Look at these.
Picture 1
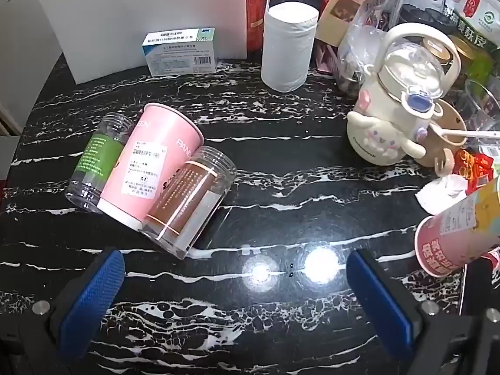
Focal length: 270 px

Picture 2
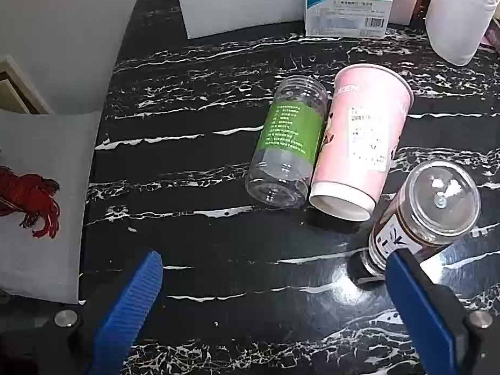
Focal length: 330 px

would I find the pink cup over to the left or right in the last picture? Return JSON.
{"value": "right"}
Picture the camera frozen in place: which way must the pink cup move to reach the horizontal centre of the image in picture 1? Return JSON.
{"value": "right"}
